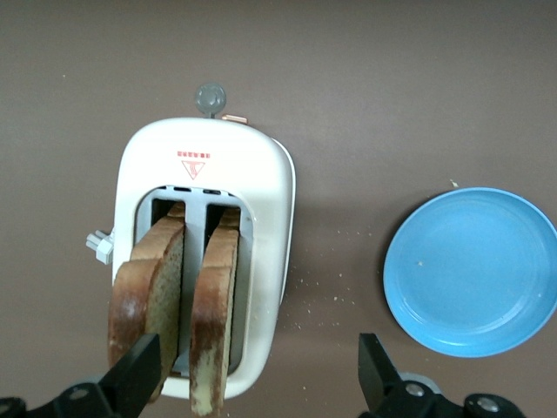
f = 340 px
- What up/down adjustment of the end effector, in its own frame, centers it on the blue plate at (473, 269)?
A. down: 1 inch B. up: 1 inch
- A. down: 1 inch
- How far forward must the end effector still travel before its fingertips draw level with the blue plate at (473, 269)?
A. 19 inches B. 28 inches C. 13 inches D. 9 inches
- D. 9 inches
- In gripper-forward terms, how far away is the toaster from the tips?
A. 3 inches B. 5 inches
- A. 3 inches
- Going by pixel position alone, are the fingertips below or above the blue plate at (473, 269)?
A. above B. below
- B. below
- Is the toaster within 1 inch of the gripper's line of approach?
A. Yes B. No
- B. No
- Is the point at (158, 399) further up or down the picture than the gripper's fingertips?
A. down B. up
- A. down
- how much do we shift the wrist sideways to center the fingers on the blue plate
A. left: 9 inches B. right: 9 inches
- B. right: 9 inches
